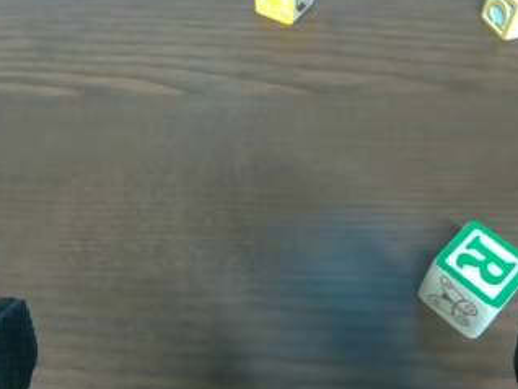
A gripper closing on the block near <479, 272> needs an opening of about 41 millimeters.
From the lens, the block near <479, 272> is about 206 millimeters away.
